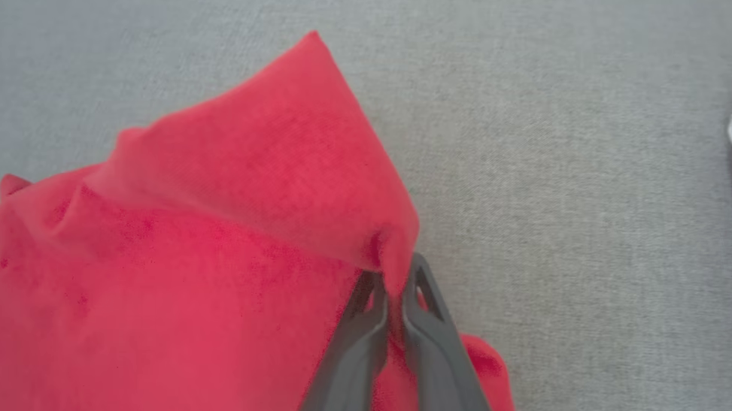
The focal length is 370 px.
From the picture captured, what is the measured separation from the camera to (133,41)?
0.808 feet

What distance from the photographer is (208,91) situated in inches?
8.72

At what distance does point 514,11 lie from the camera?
0.744 feet

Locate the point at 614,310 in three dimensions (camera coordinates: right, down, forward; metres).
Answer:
(0.111, 0.046, 0.149)

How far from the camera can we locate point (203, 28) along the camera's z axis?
24.5 cm

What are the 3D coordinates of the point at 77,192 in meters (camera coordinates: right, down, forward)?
(-0.116, -0.005, 0.161)

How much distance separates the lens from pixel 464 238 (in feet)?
0.557

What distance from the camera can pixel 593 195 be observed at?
0.559 ft

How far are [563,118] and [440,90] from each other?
66 millimetres

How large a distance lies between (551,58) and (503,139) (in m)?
0.062

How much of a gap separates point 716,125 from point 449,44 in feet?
0.495

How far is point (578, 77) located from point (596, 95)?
0.047ft

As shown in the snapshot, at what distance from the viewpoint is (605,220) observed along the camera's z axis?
0.541 ft

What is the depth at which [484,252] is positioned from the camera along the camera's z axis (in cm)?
16.6

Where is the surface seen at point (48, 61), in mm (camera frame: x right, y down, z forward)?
(-190, -85, 247)

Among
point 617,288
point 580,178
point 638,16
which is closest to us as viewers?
point 617,288

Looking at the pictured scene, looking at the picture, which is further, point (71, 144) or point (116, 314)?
point (71, 144)

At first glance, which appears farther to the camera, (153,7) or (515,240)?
(153,7)

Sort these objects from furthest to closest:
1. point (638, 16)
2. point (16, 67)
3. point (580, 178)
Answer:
point (16, 67) → point (638, 16) → point (580, 178)

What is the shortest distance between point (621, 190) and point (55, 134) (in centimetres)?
30.0

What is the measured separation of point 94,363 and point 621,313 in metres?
0.232

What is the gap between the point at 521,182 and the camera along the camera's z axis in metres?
0.177
